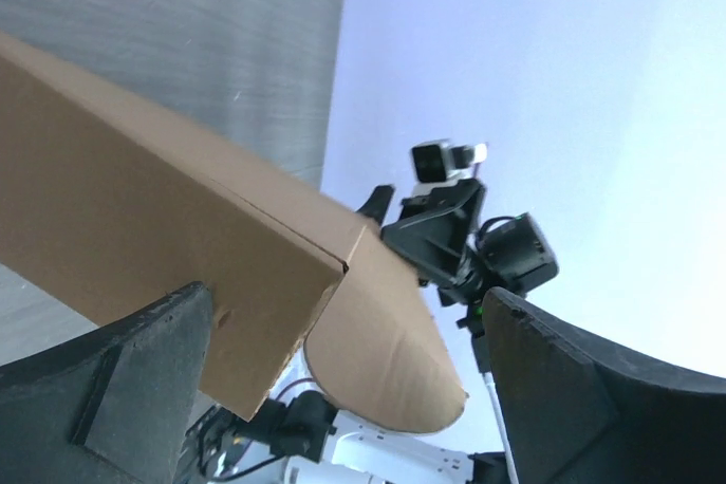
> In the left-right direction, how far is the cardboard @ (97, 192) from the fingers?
7.7 centimetres to the left
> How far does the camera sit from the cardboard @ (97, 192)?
Roughly 14.0 centimetres
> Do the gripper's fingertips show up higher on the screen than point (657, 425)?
Yes
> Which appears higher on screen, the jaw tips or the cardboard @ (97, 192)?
The cardboard @ (97, 192)
